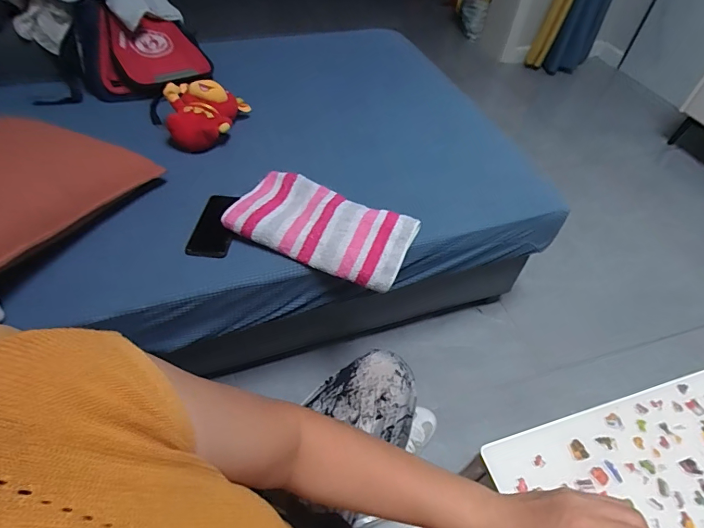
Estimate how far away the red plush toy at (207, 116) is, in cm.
97.5
